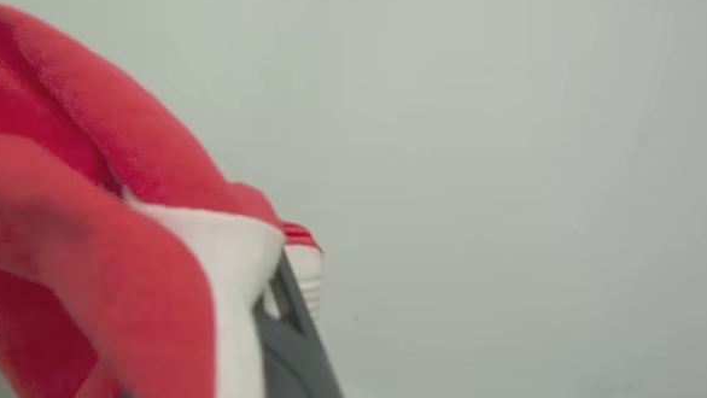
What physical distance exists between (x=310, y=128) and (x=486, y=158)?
0.21 m

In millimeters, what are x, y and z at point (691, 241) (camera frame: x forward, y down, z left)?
(632, 42, -324)

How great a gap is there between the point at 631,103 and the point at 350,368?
465 millimetres

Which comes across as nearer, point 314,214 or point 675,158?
point 675,158

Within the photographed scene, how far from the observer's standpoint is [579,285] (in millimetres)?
680

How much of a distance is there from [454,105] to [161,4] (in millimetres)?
396

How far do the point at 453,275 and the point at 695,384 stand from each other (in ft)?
0.87

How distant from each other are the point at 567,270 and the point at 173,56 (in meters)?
0.54

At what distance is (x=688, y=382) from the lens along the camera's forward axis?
0.68 meters

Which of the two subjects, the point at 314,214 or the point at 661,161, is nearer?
the point at 661,161

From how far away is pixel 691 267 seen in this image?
639 mm

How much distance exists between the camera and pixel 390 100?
685mm

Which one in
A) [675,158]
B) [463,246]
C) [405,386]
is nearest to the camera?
[675,158]

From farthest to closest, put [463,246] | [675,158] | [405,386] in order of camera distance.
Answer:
1. [405,386]
2. [463,246]
3. [675,158]

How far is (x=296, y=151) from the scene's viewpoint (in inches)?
29.23

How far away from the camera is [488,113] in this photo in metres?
0.66

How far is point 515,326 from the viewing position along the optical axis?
2.361 feet

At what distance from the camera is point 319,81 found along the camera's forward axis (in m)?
0.70

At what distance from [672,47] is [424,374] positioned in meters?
0.46

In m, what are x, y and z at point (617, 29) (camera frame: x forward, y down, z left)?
(0.596, -0.158, -0.240)

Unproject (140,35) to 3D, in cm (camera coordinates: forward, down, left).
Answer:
(76.6, -22.4, 28.9)

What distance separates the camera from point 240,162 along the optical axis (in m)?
0.77

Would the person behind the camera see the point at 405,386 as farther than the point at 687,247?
Yes
